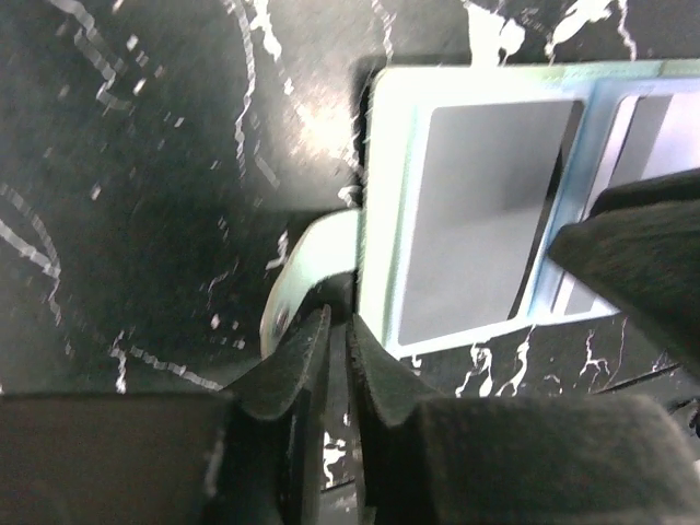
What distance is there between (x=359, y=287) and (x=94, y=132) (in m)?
0.087

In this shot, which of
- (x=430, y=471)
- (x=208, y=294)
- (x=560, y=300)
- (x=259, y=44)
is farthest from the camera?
(x=560, y=300)

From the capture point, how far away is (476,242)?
5.63 inches

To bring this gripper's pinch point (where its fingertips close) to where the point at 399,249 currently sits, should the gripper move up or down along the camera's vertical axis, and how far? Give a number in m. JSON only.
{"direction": "up", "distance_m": 0.024}

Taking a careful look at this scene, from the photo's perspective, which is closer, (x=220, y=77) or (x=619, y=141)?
(x=220, y=77)

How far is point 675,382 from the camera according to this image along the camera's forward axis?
0.864 feet

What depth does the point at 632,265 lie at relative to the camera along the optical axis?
103 mm

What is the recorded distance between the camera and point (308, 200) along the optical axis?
0.128m

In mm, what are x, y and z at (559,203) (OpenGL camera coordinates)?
(74, 21, -144)

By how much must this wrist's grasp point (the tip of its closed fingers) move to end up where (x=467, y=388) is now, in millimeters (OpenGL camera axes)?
(60, -39, -50)

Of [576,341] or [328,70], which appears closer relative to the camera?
[328,70]

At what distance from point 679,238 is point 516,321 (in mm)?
83

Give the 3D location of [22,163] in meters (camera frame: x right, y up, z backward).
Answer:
(-0.076, 0.024, -0.101)

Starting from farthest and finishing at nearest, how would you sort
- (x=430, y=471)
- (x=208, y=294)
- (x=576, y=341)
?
(x=576, y=341) → (x=208, y=294) → (x=430, y=471)

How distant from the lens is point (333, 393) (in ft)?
0.570

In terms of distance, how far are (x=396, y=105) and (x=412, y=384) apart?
7.2cm

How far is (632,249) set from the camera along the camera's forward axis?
0.102 meters

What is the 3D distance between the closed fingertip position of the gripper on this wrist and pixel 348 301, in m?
0.008

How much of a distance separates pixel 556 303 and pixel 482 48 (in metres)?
0.101

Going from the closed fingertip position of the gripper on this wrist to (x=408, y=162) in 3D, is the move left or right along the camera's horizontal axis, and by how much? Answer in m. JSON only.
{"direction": "right", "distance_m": 0.021}

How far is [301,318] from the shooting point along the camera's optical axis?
5.74 inches

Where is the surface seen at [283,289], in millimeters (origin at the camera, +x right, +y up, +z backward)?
(-19, -8, -137)

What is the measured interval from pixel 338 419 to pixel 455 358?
2.24 inches

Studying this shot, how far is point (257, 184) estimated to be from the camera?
0.395 ft

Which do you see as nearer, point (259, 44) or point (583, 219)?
point (259, 44)

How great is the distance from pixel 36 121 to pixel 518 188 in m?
0.133

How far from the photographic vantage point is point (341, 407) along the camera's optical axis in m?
0.180
